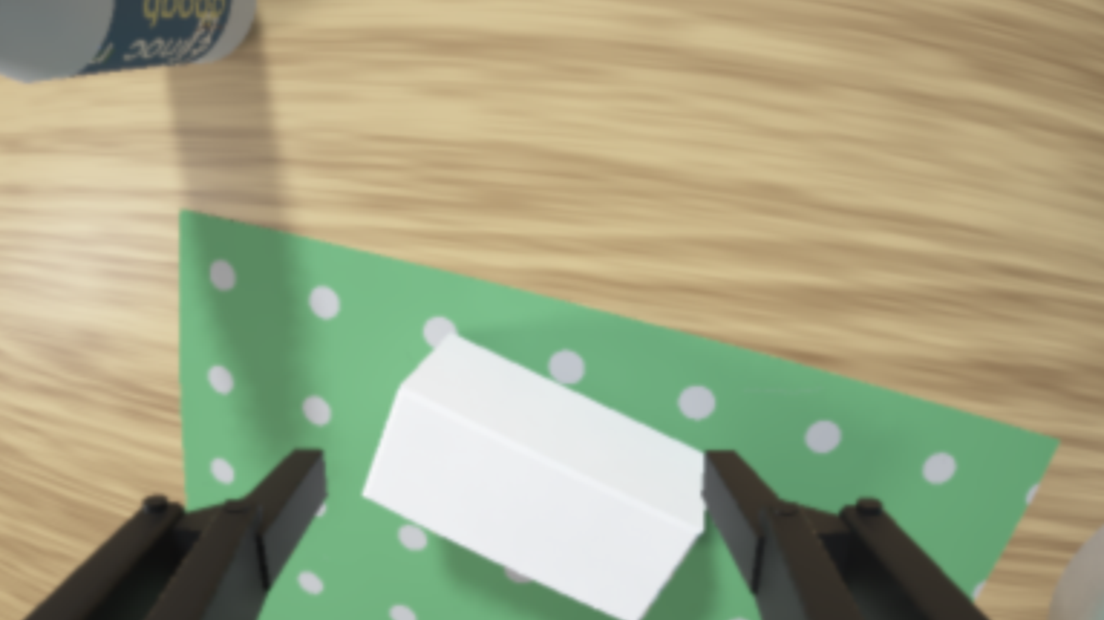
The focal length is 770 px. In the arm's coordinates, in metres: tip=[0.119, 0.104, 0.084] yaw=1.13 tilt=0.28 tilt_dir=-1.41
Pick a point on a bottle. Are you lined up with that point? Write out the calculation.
Bottle: at (70, 1)
Going straight down, the gripper lands at: (593, 313)
Gap right in the image: about -0.116 m
Gap up in the image: about 0.102 m
Image right, in the arm's axes = (cos(yaw), sin(yaw)) = (cos(1.13), sin(1.13)) = (0.427, 0.904)
Image up, in the arm's axes = (-sin(yaw), cos(yaw)) = (-0.904, 0.427)
Move = gap right * image right + gap up * image up = -0.116 * (0.427, 0.904) + 0.102 * (-0.904, 0.427) = (-0.142, -0.061) m
Target = tip + move = (0.119, 0.104) + (-0.142, -0.061) = (-0.023, 0.043) m
Distance to move = sqrt((-0.142)^2 + (-0.061)^2) = 0.155 m
Lined up (within 0.02 m)? 0.155 >= 0.02, so no
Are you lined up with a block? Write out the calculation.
Block: at (540, 480)
Going straight down, the gripper lands at: (593, 313)
Gap right in the image: about -0.006 m
Gap up in the image: about -0.035 m
Image right, in the arm's axes = (cos(yaw), sin(yaw)) = (cos(1.13), sin(1.13)) = (0.427, 0.904)
Image up, in the arm's axes = (-sin(yaw), cos(yaw)) = (-0.904, 0.427)
Move = gap right * image right + gap up * image up = -0.006 * (0.427, 0.904) + (-0.035) * (-0.904, 0.427) = (0.029, -0.020) m
Target = tip + move = (0.119, 0.104) + (0.029, -0.020) = (0.148, 0.084) m
Distance to move = sqrt(0.029^2 + (-0.020)^2) = 0.035 m
Lined up (within 0.02 m)? 0.035 >= 0.02, so no
